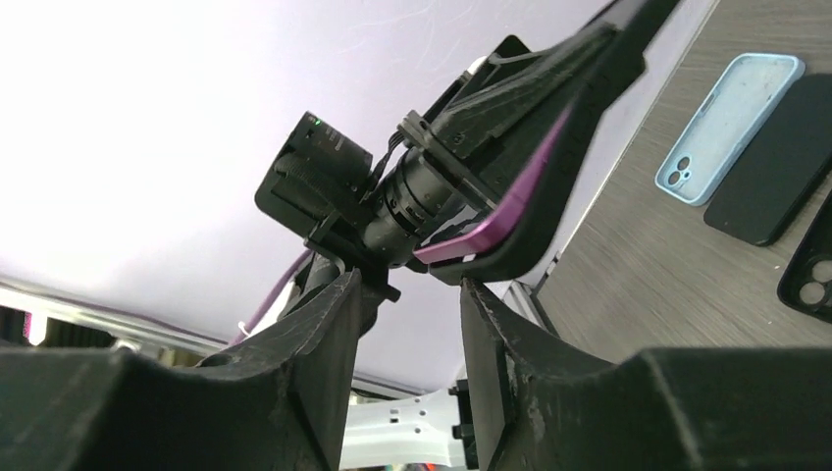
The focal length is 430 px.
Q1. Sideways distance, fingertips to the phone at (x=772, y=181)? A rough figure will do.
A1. 0.30 meters to the right

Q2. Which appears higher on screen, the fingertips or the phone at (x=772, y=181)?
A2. the phone at (x=772, y=181)

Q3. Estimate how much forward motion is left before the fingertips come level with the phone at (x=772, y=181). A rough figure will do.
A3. 0.18 meters

